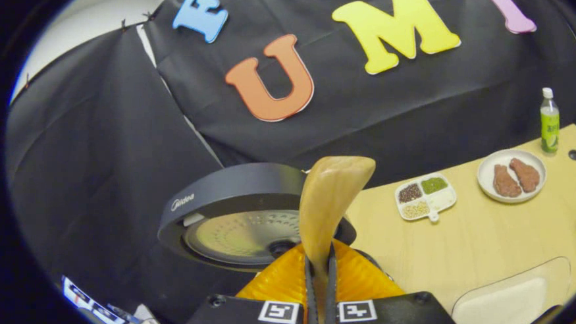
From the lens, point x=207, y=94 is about 0.73 metres away.
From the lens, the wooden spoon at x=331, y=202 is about 0.10 metres away.
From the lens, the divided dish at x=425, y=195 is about 0.49 metres away.
